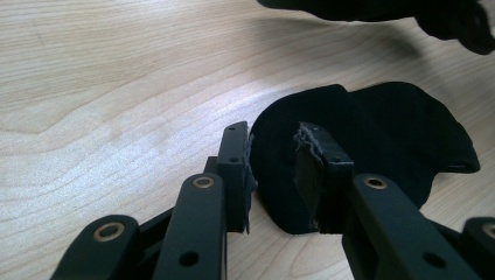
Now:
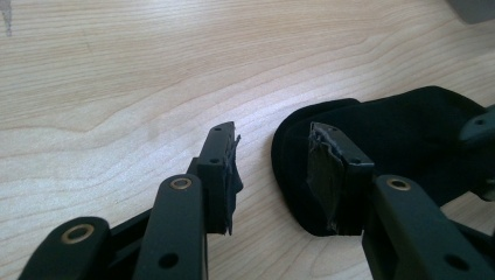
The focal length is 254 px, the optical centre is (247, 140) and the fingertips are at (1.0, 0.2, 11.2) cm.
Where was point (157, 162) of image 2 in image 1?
[120, 163]
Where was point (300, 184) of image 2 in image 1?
[280, 183]
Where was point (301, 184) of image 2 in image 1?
[281, 183]
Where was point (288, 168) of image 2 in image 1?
[265, 164]
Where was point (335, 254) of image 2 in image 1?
[316, 253]
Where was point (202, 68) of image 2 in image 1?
[170, 59]
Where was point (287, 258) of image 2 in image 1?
[265, 258]
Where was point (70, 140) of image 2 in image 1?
[20, 143]
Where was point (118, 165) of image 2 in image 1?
[76, 168]
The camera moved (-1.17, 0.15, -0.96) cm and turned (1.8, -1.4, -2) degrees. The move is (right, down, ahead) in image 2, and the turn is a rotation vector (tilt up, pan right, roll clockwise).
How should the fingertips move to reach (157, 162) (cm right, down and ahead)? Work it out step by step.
Same point in image 1: (120, 163)
Lens distortion: small
With the camera's turn undone = (120, 163) rotated by (-1.8, 1.4, 2) degrees = (126, 166)
Shift in x = 126 - 157 = -31 px
Pixels from centre = 126 - 247 = -121 px
Depth = (focal length × move right - pixels from centre × move ahead) / shift = (254 × (-1.17) - (-121) × (-0.96)) / (-31) = (-297.18 - 116.16) / (-31) = -413.34 / (-31) = 13.3 cm
Right of the camera = (x - centre x) × depth / focal length = (157 - 247) × 13.3 / 254 = -4.7 cm
Down from the camera = (y - centre y) × depth / focal length = (162 - 140) × 13.3 / 254 = 1.2 cm
Offset = (right, down, depth) - fingertips = (-4.7, 1.2, 13.3) - (1.0, 0.2, 11.2) = (-5.7, 1.0, 2.1) cm
Is that point where the fingertips would close? no
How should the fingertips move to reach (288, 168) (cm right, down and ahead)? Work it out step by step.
Same point in image 1: (265, 164)
Lens distortion: small
With the camera's turn undone = (265, 164) rotated by (-1.8, 1.4, 2) degrees = (270, 173)
Shift in x = 270 - 288 = -18 px
Pixels from centre = 270 - 247 = 23 px
Depth = (focal length × move right - pixels from centre × move ahead) / shift = (254 × (-1.17) - 23 × (-0.96)) / (-18) = (-297.18 - (-22.08)) / (-18) = -275.1 / (-18) = 15.3 cm
Right of the camera = (x - centre x) × depth / focal length = (288 - 247) × 15.3 / 254 = 2.5 cm
Down from the camera = (y - centre y) × depth / focal length = (168 - 140) × 15.3 / 254 = 1.7 cm
Offset = (right, down, depth) - fingertips = (2.5, 1.7, 15.3) - (1.0, 0.2, 11.2) = (1.5, 1.5, 4.1) cm
Is that point where the fingertips would close? no
